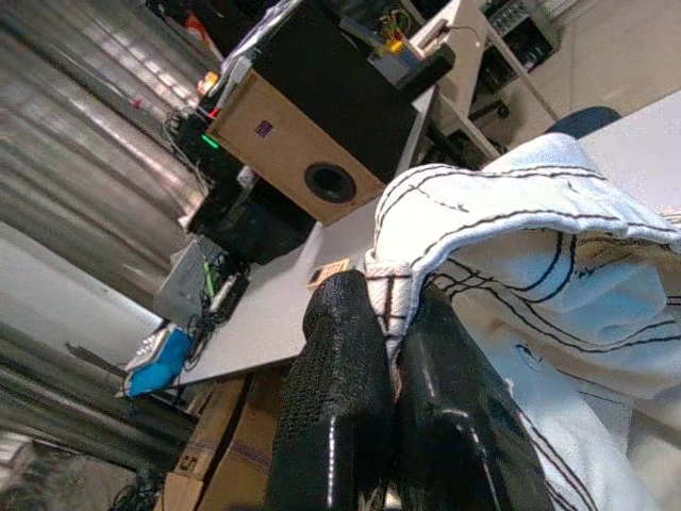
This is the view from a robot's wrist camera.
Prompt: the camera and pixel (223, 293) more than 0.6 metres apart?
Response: Yep

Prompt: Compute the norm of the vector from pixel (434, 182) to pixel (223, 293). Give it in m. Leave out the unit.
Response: 1.17

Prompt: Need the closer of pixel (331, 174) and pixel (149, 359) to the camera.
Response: pixel (331, 174)

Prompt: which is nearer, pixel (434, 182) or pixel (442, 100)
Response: pixel (434, 182)

